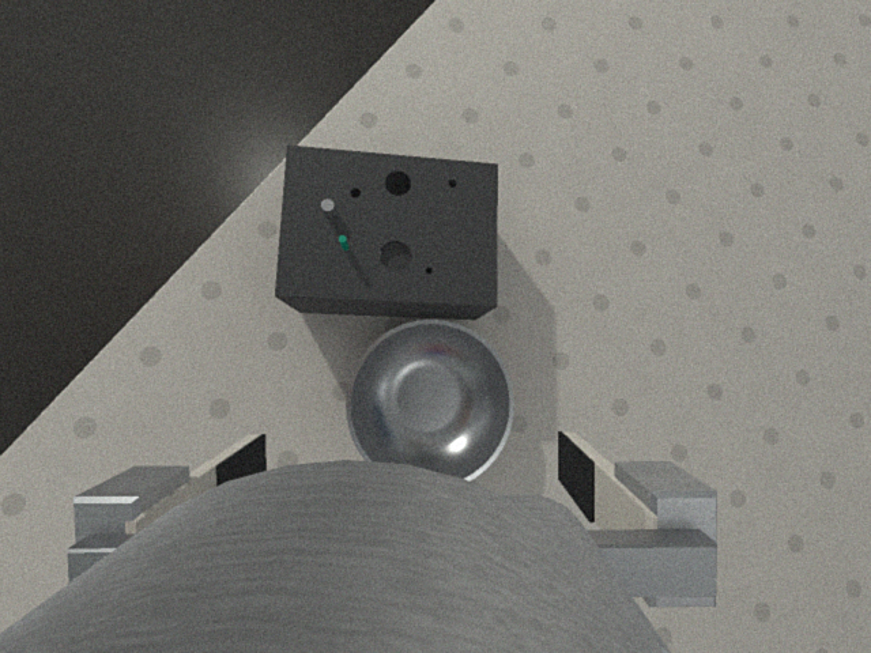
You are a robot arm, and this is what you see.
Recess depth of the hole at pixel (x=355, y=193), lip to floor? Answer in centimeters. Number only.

1.1

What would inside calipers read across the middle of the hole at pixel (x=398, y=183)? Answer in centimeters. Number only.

1.6

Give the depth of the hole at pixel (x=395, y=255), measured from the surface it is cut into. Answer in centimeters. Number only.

0.5

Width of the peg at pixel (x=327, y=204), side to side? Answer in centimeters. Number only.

0.7

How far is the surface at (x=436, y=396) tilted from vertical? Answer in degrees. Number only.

90

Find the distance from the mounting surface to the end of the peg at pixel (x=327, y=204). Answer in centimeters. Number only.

0.9

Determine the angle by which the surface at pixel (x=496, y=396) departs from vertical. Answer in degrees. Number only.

32

